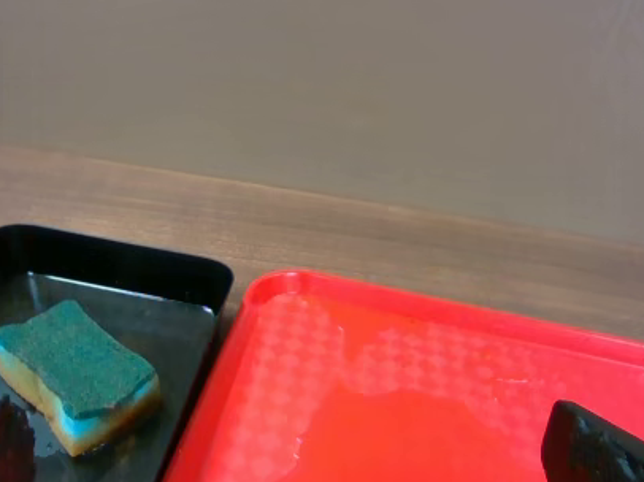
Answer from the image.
To grab the sponge, do I steer left or right?
left

how much further does the gripper need to advance to be level with the sponge
(Unit: centimetres)
15.5

how far forward must the claw go to be level with the red tray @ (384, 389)
(Unit: centimetres)
19.7

I'm aiming for the red tray: left or right from here?
right

